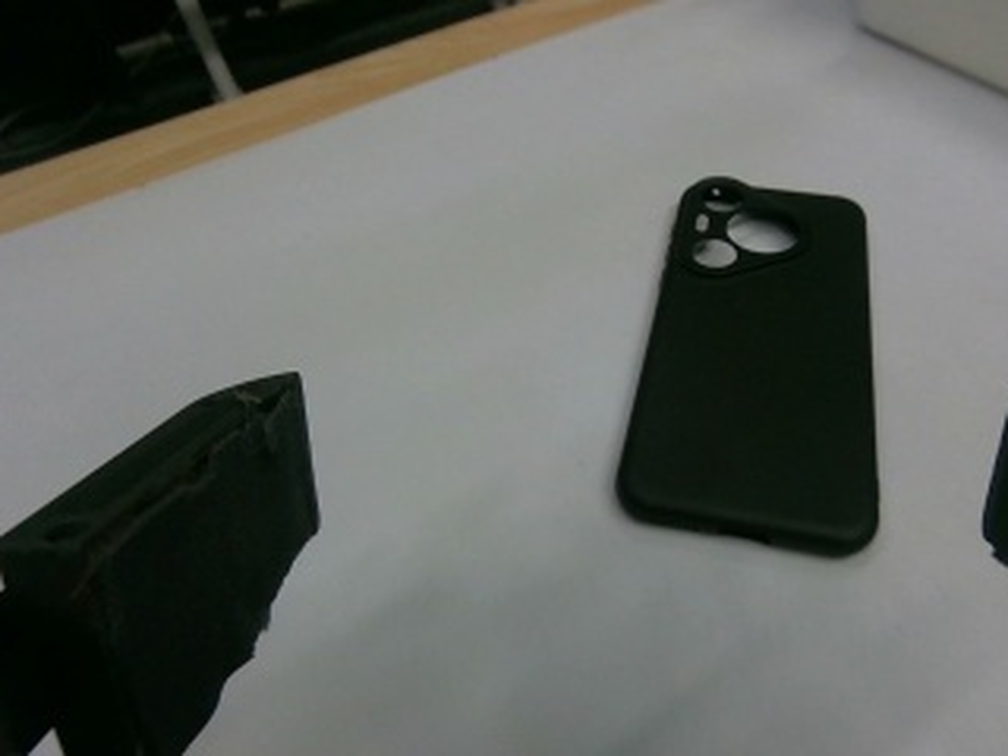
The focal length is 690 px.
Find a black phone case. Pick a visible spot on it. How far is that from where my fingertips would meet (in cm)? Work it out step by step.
Where the fingertips would meet: at (644, 424), depth ~ 11.4 cm
Black phone case: at (751, 458), depth ~ 21.0 cm
Forward = object depth - fingertip depth = 21.0 - 11.4 = 9.6 cm
Right of the fingertips ~ 4.1 cm
Down from the fingertips ~ 1.7 cm
Distance = sqrt(forward**2 + right**2 + down**2) = sqrt(9.6**2 + 4.1**2 + 1.7**2) = 10.6 cm
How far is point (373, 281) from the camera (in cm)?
28.0
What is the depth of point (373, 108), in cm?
36.8
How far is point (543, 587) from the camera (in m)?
0.196
